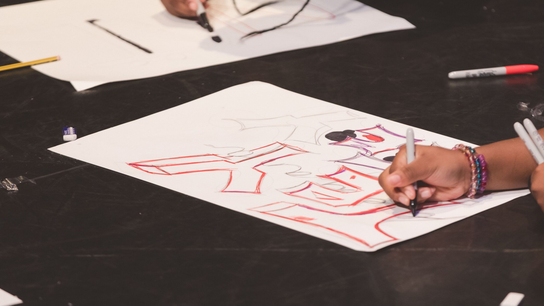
The estimated length of the sharpie marker near <493, 71> is 0.15 m.
The distance between the lens and the plastic wrapper near <536, 111> is 1.29 m.
The maximum extent of the beaded bracelet near <475, 170> is roughly 0.06 m.
